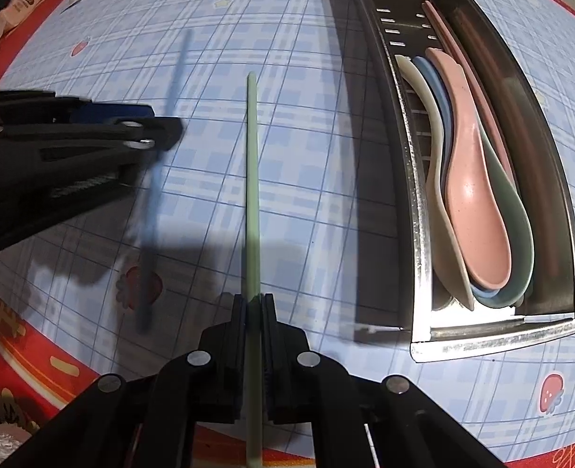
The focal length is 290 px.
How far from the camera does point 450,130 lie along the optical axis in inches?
4.83

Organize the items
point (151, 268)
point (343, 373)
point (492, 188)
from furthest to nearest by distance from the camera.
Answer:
1. point (151, 268)
2. point (492, 188)
3. point (343, 373)

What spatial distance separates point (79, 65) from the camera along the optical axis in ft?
0.664

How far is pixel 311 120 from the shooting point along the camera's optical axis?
0.155m

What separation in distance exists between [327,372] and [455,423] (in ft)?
0.133

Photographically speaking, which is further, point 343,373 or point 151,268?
point 151,268

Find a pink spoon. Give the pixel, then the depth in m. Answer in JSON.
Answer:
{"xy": [471, 178], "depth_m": 0.117}

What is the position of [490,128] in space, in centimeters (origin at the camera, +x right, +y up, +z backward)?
(12.1, 5.9, -13.0)

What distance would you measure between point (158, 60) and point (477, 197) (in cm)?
23.5

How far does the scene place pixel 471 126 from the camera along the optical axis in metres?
0.118

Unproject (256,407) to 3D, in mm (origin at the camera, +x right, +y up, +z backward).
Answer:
(-12, -80, -117)

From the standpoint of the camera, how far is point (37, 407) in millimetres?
122

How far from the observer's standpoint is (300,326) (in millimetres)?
129

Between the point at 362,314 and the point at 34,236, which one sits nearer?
the point at 362,314

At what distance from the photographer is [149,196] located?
0.152 m

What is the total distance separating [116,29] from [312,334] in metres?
0.334

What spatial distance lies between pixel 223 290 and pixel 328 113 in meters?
0.112

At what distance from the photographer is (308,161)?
0.487 feet
